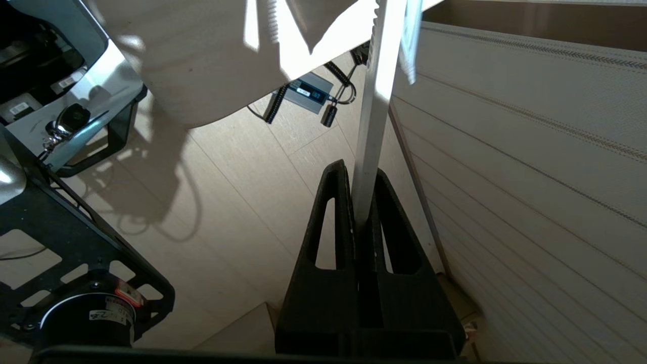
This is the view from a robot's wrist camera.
[request] What's the camera's distance to pixel (602, 102)?
A) 0.130 meters
B) 0.421 meters
C) 0.072 meters
D) 0.233 meters
[reply] B)
[request] What's the camera's distance to pixel (165, 252)?
A) 1.119 meters
B) 0.354 meters
C) 0.763 meters
D) 0.520 meters
[reply] A)
[request] What's the camera's distance to pixel (78, 92)?
A) 0.882 meters
B) 0.577 meters
[reply] B)
